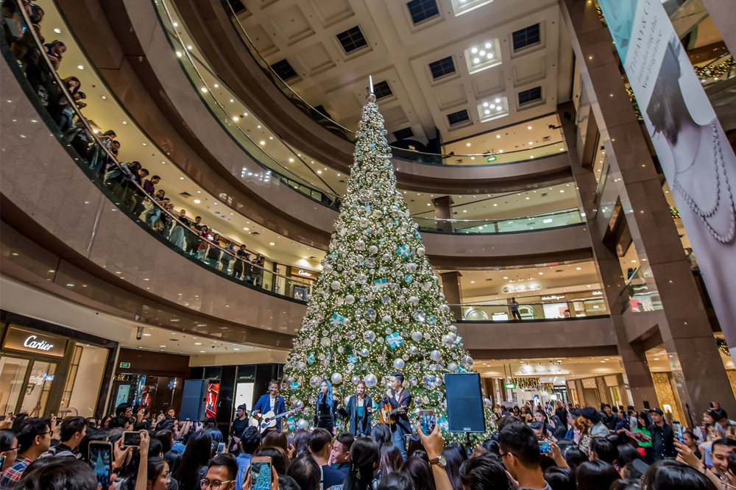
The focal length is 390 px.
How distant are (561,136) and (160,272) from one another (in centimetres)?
2085

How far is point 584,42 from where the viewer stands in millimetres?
13273

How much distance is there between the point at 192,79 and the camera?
10578 mm

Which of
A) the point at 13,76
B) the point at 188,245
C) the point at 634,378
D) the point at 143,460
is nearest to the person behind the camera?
the point at 143,460

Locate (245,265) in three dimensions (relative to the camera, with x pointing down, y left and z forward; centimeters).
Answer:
(62, 361, 1153)

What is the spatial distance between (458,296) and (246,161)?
1149cm

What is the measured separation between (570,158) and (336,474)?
1938 centimetres

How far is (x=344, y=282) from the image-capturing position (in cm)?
788

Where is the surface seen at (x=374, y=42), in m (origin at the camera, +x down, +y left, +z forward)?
(-8.60, -0.27, 16.62)

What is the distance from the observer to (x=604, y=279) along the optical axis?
15.5 m

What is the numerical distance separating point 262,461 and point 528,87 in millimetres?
21391

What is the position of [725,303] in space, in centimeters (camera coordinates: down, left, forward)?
(92, -564, 619)

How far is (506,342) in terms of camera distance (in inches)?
630

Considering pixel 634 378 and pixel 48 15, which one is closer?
pixel 48 15

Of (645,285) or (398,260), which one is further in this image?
(645,285)

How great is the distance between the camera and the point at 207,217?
1420 cm

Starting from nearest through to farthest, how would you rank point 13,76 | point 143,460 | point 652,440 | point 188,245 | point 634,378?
point 143,460 → point 13,76 → point 652,440 → point 188,245 → point 634,378

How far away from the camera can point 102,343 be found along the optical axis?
32.3ft

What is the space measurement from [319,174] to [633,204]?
13.1 meters

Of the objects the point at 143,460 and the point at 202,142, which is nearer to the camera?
the point at 143,460

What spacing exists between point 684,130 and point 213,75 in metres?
12.5

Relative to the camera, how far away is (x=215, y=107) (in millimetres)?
11719

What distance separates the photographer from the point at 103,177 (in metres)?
6.74
